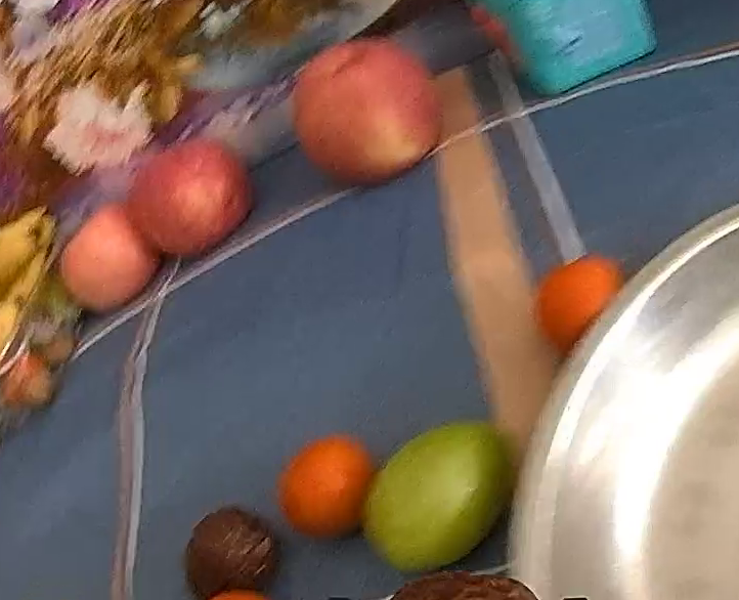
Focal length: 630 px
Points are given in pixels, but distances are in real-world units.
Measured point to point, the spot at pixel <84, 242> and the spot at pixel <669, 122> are 0.352 m apart.
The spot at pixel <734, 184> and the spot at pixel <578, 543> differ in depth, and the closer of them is the spot at pixel <578, 543>.
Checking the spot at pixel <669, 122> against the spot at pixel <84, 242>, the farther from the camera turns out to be the spot at pixel <84, 242>.
